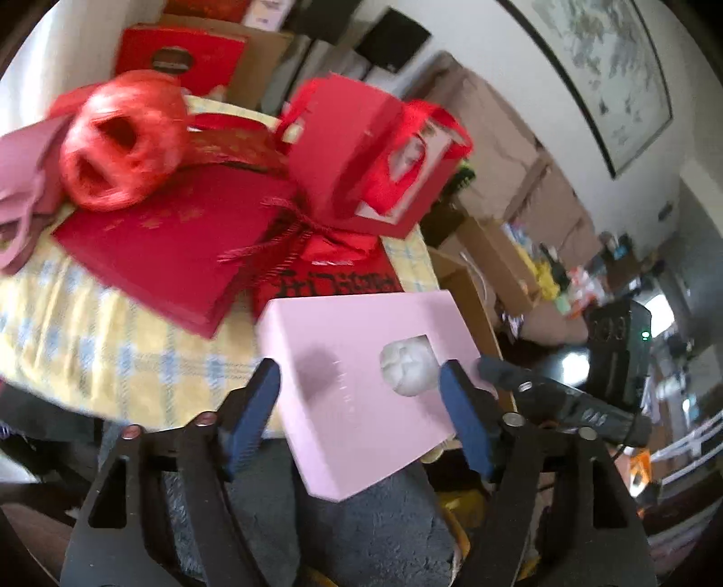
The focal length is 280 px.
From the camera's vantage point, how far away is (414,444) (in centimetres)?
13.5

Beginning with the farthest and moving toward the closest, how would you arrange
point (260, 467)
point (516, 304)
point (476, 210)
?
1. point (476, 210)
2. point (516, 304)
3. point (260, 467)

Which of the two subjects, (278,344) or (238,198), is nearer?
(278,344)

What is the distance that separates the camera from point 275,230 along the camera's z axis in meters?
0.175

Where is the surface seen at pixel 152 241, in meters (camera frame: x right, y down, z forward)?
(-0.116, -0.028, 0.124)

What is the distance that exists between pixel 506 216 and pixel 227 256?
1.065m

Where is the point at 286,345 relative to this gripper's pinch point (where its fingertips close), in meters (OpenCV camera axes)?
(-0.034, -0.009, -0.002)

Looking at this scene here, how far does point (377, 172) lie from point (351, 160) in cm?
1.9

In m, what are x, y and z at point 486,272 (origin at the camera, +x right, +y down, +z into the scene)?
(0.411, -0.059, 0.827)

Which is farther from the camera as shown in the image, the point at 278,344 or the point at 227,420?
the point at 278,344

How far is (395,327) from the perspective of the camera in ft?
0.560

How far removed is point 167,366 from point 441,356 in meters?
0.171

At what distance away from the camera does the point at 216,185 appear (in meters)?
0.168

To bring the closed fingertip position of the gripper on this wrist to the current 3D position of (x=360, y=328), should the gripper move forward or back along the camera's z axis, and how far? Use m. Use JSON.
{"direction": "forward", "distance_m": 0.025}

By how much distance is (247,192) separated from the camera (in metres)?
0.177

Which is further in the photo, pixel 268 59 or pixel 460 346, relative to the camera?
pixel 268 59

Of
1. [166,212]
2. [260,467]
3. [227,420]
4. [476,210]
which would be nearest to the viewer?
[227,420]

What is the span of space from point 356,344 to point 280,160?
0.186 m

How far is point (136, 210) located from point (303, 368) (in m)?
0.142

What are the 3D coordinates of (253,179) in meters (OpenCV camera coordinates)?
(-0.078, -0.083, 0.187)

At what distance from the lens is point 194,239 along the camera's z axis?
0.138 m

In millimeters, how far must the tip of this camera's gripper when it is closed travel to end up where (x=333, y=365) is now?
13

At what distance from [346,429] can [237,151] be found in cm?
22.8

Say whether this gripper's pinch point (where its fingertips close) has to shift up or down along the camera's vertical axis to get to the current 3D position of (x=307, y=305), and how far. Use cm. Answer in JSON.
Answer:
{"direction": "up", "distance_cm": 2.7}

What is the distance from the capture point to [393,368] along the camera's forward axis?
153mm

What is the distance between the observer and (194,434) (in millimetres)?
61

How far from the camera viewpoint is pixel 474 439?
73mm
